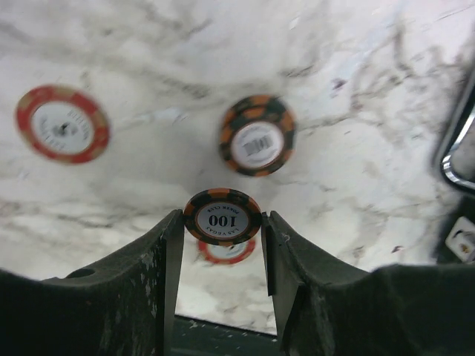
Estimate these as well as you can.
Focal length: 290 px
[request] I'm curious how wide the orange-black poker chip @ 257,130 is.
1. 6.9 centimetres
2. 4.1 centimetres
[reply] 2
[request] What distance is the stray poker chip @ 61,122 from the camera at?
1. 13.8 centimetres
2. 7.2 centimetres
[reply] 1
